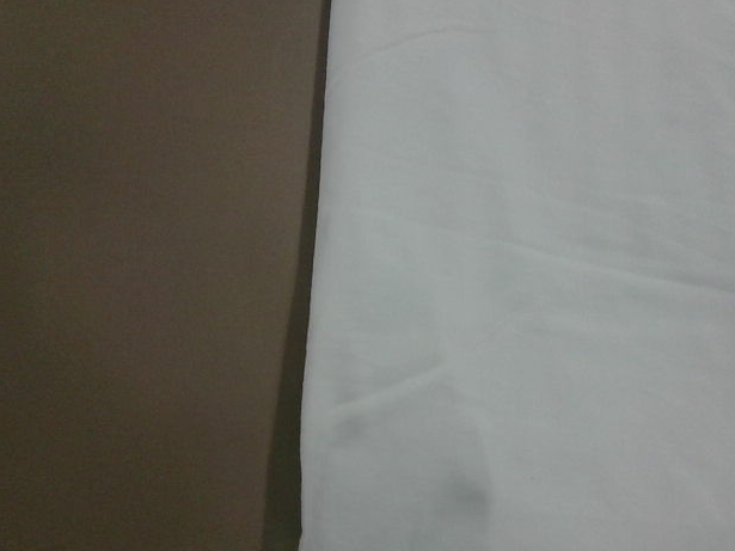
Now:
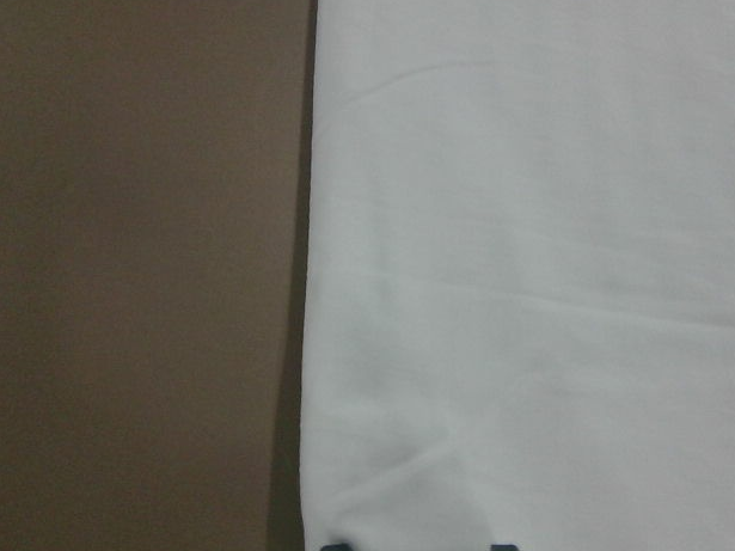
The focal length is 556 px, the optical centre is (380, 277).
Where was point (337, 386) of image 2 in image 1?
[343, 313]
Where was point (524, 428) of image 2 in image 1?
[509, 361]
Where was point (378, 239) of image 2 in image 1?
[383, 185]
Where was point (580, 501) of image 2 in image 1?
[556, 427]
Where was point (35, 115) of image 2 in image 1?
[67, 52]
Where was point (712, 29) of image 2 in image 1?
[701, 11]
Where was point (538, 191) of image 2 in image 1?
[532, 150]
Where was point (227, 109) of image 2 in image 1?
[247, 57]
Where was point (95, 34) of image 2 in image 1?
out of view
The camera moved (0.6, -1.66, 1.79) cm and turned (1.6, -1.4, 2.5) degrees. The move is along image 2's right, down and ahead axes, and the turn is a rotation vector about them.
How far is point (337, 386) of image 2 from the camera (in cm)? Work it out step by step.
Same point in image 1: (343, 313)
Lens distortion: small
Corrected for the turn = (343, 313) rotated by (-1.6, 1.4, -2.5) degrees = (359, 330)
Shift in y = 330 - 386 = -56 px
Pixels from centre = 330 - 277 = 53 px
Depth = (focal length * move down - pixels from centre * move ahead) / shift = (556 * (-1.66) - 53 * 1.79) / (-56) = (-922.96 - 94.87) / (-56) = -1017.83 / (-56) = 18.2 cm
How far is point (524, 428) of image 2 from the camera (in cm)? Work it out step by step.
Same point in image 1: (509, 361)
Lens distortion: small
Corrected for the turn = (509, 361) rotated by (-1.6, 1.4, -2.5) degrees = (528, 371)
Shift in y = 371 - 428 = -57 px
Pixels from centre = 371 - 277 = 94 px
Depth = (focal length * move down - pixels from centre * move ahead) / shift = (556 * (-1.66) - 94 * 1.79) / (-57) = (-922.96 - 168.26) / (-57) = -1091.22 / (-57) = 19.1 cm
